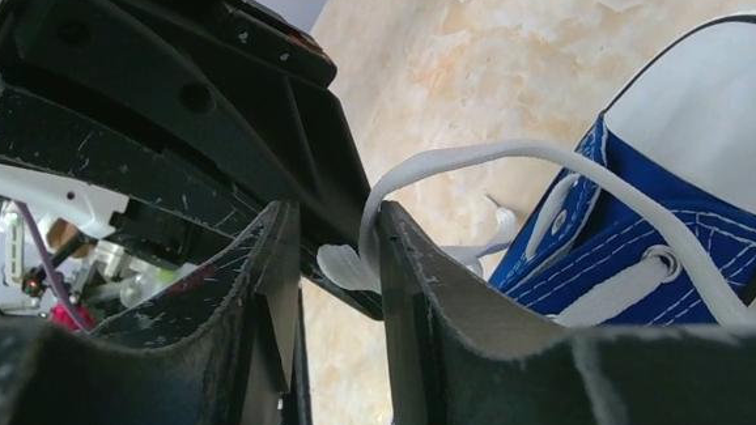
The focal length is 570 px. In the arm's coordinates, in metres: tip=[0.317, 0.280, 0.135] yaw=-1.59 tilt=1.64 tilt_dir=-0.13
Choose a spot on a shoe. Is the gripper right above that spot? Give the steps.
Shoe: at (703, 220)
Where the gripper would land: (530, 289)
Gap right in the picture ≈ 0.053 m
Gap up in the picture ≈ -0.005 m (measured in the arm's xy plane; from this camera angle, the point appears above the landing spot)
Picture right, in the arm's axes = (cos(yaw), sin(yaw)) = (cos(-1.59), sin(-1.59)) = (-0.019, -1.000)
Picture up, in the arm's axes = (-sin(yaw), cos(yaw)) = (1.000, -0.019)
Move = gap right × picture right + gap up × picture up = 0.053 × (-0.019, -1.000) + (-0.005) × (1.000, -0.019) = (-0.006, -0.053) m
Target = tip + move = (0.317, 0.280) + (-0.006, -0.053) = (0.311, 0.227) m
Length of the move = √((-0.006)² + (-0.053)²) = 0.053 m
Lined up (within 0.02 m)? 0.053 ≥ 0.02, so no
